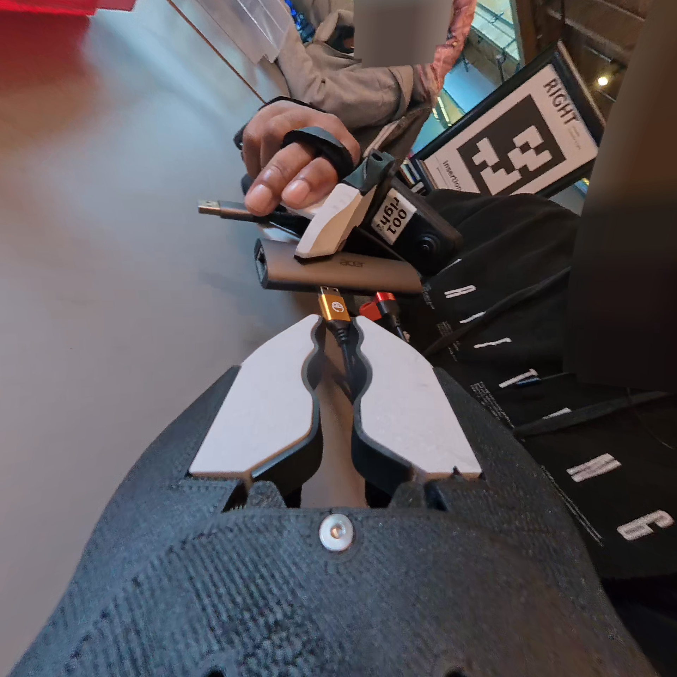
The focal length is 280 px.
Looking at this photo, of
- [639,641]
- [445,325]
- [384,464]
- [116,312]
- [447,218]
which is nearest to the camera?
[384,464]

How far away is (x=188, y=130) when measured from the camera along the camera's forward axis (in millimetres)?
287

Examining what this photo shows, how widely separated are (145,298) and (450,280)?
0.33 metres

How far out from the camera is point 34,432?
11.1cm

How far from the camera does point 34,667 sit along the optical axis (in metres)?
0.04

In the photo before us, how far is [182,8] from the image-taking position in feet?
1.35

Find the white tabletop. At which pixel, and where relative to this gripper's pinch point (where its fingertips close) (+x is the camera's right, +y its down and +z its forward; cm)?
(109,256), offset (-13.4, -3.9, 2.2)

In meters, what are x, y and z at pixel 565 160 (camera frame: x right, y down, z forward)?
(0.447, -0.350, 0.558)

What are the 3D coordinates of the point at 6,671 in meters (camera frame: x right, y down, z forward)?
(-0.099, 0.099, 0.085)

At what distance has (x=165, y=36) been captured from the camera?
0.34 m

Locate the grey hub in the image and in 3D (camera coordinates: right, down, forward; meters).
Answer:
(340, 273), at (0.001, -0.038, 0.163)

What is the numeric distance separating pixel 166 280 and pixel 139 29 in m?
0.33

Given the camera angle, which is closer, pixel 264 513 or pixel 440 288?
pixel 264 513

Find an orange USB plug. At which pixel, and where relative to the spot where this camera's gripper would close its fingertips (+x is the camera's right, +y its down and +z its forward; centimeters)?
(333, 306), offset (-0.2, -0.7, -0.2)

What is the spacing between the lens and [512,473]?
0.06m

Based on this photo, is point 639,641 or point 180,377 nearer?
point 180,377

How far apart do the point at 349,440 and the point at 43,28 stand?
391 millimetres

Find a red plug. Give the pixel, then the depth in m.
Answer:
[381, 305], 0.174 m

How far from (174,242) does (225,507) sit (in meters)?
0.21

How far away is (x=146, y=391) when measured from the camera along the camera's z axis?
14.9cm

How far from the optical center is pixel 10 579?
0.09 meters
